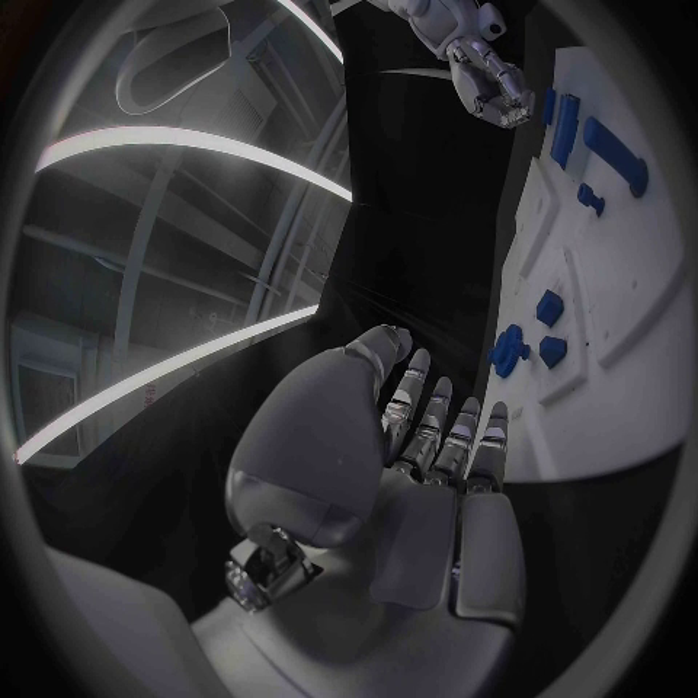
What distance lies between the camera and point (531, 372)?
0.135 m

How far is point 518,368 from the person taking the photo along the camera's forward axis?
0.165m

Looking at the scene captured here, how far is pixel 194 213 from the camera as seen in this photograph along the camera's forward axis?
1541 mm

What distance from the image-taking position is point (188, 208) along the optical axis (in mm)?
1473
